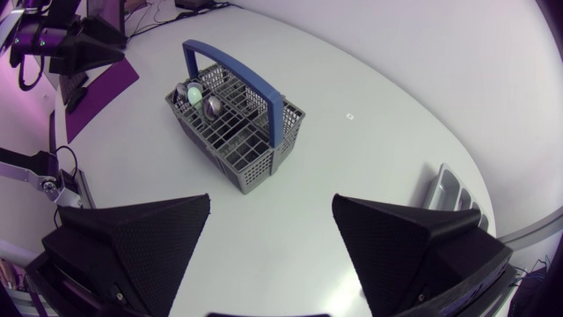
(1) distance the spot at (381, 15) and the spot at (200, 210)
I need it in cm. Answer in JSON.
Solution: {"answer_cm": 63.3}
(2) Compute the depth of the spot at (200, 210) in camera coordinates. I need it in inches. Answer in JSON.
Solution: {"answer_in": 3.4}
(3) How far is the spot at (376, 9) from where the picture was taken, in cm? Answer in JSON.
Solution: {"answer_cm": 41.8}
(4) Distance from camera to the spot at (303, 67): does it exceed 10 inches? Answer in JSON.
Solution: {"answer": true}
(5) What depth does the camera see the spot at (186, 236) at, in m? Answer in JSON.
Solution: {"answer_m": 0.071}
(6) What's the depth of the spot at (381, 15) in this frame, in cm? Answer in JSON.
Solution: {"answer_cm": 42.0}
